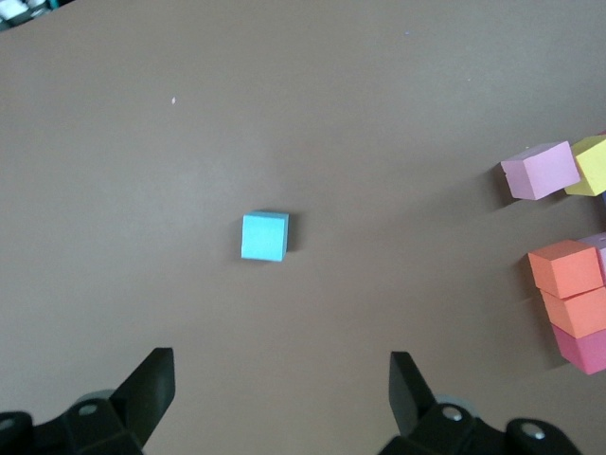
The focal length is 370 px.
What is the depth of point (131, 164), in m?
0.568
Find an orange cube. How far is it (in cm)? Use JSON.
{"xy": [564, 265], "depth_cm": 51.4}
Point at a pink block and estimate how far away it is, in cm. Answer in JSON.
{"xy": [543, 170], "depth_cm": 49.3}
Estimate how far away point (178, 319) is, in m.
0.607
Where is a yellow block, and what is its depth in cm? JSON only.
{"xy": [588, 151], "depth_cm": 48.8}
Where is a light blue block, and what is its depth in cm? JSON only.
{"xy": [263, 227], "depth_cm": 51.9}
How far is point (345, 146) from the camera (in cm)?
55.3
